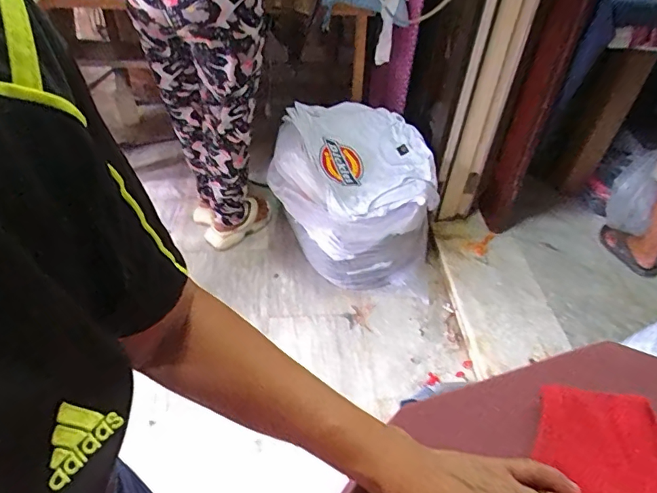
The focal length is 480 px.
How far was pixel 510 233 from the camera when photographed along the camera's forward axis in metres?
1.748

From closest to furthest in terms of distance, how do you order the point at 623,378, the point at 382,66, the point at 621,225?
the point at 623,378, the point at 382,66, the point at 621,225

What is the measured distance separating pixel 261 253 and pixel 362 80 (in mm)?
687

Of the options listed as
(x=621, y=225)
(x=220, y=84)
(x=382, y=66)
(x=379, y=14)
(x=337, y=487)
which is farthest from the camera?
(x=621, y=225)

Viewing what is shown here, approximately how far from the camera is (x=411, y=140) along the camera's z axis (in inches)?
61.86

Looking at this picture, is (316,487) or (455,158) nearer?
(316,487)

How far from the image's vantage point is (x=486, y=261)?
162.1 centimetres

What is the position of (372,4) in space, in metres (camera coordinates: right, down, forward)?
(0.122, -0.667, 1.326)

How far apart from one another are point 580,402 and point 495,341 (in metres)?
1.065

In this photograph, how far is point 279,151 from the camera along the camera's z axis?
1.418 meters

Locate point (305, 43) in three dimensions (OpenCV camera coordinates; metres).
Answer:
(-0.109, -0.944, 2.234)

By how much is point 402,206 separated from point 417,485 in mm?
1123

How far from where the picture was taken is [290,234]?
1681 mm

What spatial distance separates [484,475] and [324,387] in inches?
5.15

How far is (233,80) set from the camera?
1242 mm

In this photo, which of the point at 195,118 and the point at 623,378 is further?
the point at 195,118

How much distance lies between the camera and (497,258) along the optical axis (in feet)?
5.321

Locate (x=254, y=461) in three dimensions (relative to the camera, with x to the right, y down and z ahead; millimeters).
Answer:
(-180, 526, 1178)

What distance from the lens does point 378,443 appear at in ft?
1.132

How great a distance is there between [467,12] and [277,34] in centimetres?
113.2

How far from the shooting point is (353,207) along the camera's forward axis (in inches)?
53.52

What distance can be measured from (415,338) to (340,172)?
561mm

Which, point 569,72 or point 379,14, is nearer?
point 569,72
